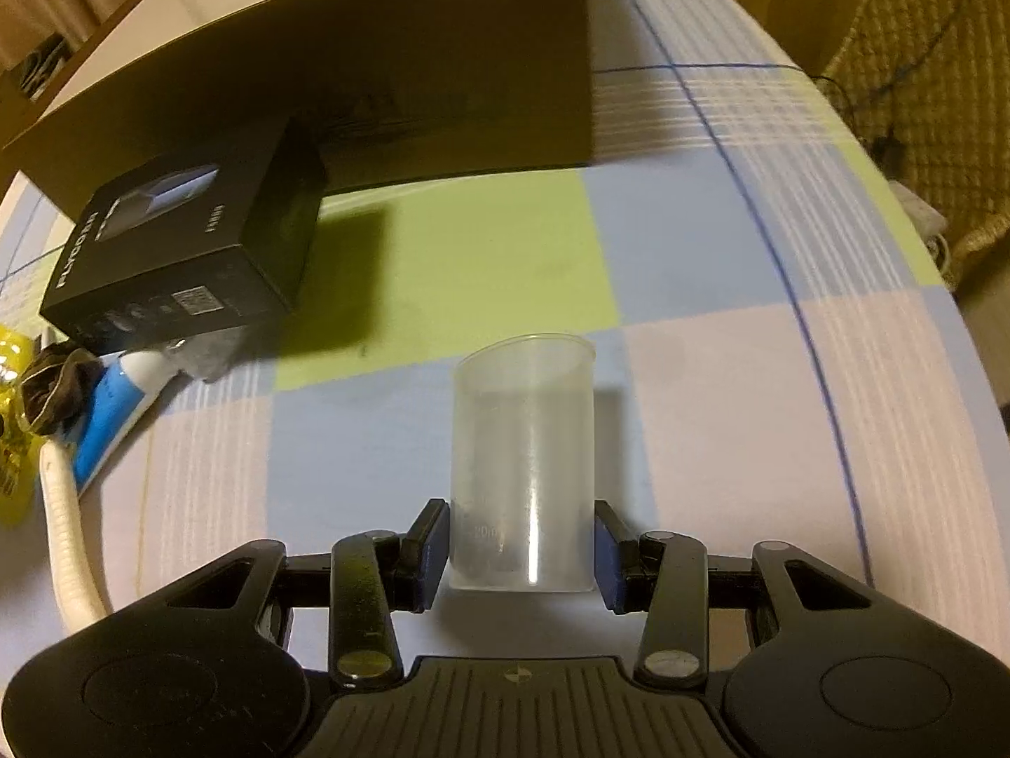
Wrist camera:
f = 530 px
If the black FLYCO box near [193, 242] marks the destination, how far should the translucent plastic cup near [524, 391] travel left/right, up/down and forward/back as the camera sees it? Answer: 11.7 cm to the left, 5.2 cm up, 1.6 cm forward
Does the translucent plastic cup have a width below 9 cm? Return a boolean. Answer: true
